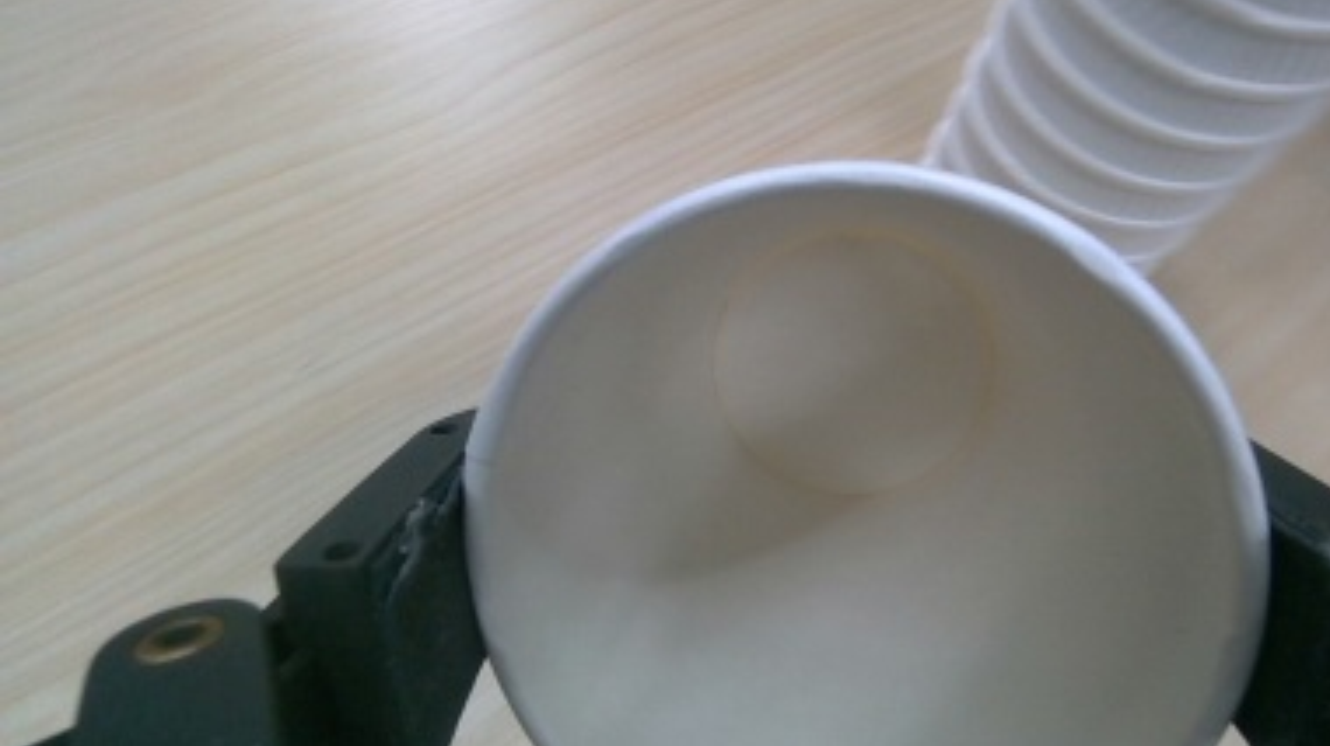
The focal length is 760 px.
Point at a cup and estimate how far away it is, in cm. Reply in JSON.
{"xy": [869, 527], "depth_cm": 12.5}
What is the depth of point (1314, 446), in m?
0.229
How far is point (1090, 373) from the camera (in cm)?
8.6
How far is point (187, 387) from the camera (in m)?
0.194
